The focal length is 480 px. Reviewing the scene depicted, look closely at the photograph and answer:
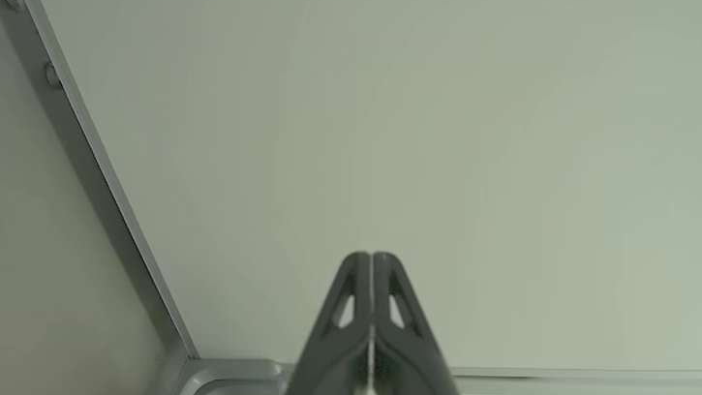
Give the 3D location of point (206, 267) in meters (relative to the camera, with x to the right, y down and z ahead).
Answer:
(-0.231, 0.113, 0.756)

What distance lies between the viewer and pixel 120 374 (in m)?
0.777

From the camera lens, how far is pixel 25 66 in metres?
0.630

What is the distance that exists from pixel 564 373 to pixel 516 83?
54.7 cm

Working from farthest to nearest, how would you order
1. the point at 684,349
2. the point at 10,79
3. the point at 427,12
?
the point at 684,349, the point at 10,79, the point at 427,12

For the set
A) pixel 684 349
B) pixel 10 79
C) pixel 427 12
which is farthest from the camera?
pixel 684 349

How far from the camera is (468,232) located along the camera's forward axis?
66.5 centimetres

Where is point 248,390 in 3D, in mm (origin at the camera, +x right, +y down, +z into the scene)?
(-200, 379, 897)

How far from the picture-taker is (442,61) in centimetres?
54.3

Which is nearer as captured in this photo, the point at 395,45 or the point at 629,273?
the point at 395,45

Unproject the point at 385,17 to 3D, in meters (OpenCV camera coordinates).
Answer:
(0.039, -0.194, 0.527)

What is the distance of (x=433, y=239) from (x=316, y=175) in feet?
0.634

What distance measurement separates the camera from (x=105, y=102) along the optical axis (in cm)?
61.7

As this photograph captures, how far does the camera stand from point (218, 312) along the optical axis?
0.810 m

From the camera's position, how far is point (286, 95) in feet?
1.926

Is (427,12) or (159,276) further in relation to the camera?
(159,276)

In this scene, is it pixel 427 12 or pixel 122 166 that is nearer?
pixel 427 12

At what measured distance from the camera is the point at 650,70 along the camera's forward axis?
509 millimetres

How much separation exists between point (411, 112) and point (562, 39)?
0.179 meters

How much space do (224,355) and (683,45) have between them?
839 millimetres

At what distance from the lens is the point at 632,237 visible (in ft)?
2.056

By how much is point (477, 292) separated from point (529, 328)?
0.119 metres

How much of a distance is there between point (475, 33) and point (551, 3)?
79 mm
